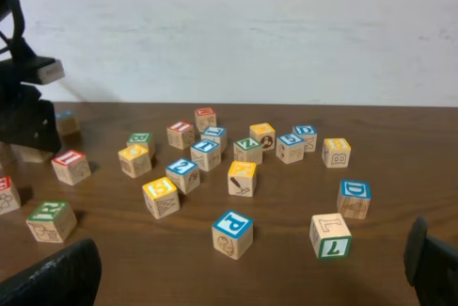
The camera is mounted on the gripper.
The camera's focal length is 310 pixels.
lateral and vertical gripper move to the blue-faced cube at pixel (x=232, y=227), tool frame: 17 mm left and 110 mm down
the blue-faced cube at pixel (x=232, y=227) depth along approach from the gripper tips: 162 mm
